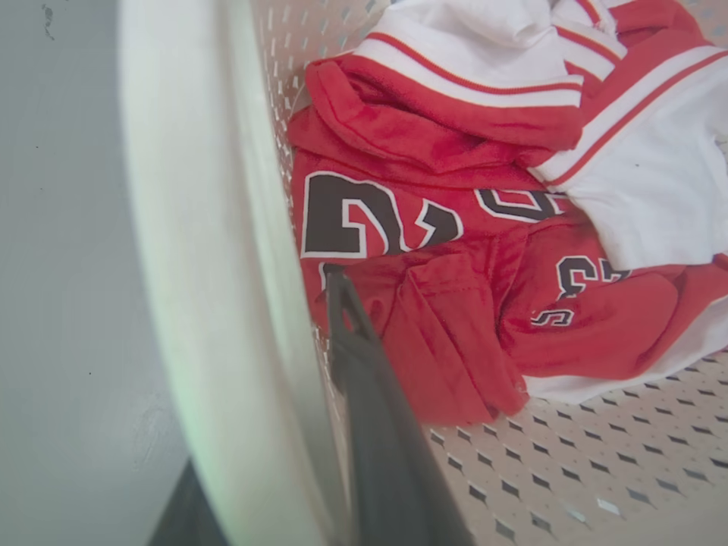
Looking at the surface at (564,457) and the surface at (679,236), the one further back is the surface at (679,236).
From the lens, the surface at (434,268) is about 7.3 inches away.
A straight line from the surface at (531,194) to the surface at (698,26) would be 5.2 inches long.
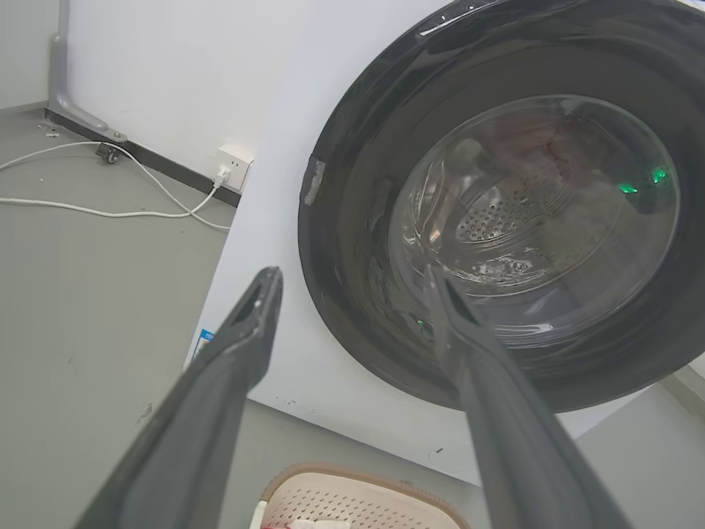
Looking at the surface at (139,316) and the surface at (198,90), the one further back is the surface at (198,90).
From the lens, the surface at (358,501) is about 20.9 inches away.
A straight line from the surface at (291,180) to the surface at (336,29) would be 6.1 inches long.
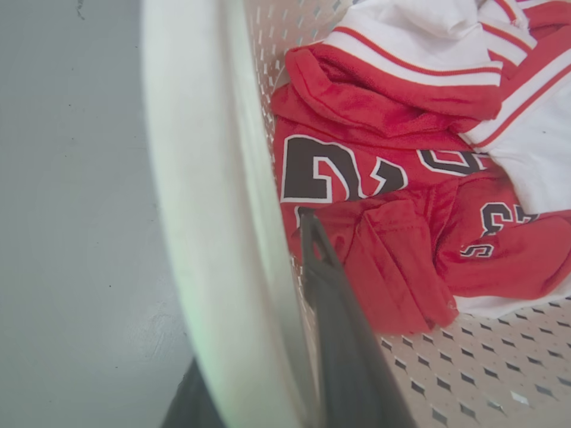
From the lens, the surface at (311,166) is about 6.8 inches away.
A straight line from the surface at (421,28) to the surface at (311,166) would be 4.0 inches long.
